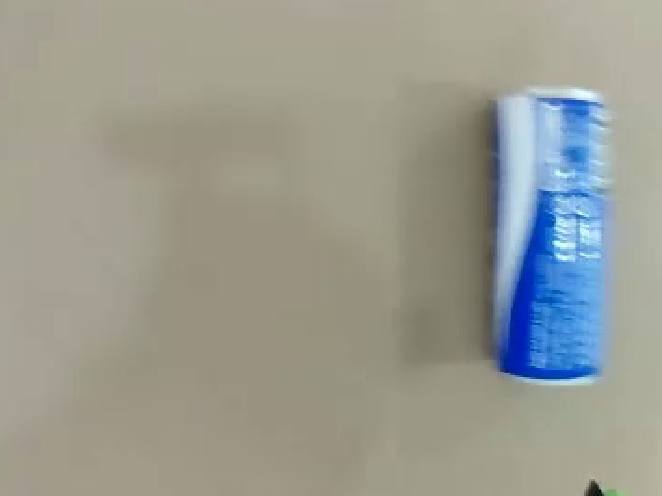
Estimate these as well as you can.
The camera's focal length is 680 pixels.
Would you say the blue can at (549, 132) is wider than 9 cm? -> no
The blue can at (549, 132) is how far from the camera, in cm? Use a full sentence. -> In this image, the depth of the blue can at (549, 132) is roughly 27.7 cm.
